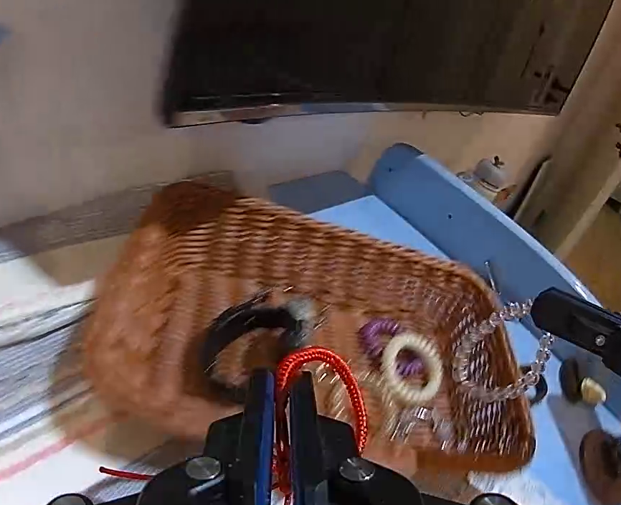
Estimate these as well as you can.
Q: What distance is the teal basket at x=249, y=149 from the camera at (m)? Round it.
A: I can't see the teal basket here.
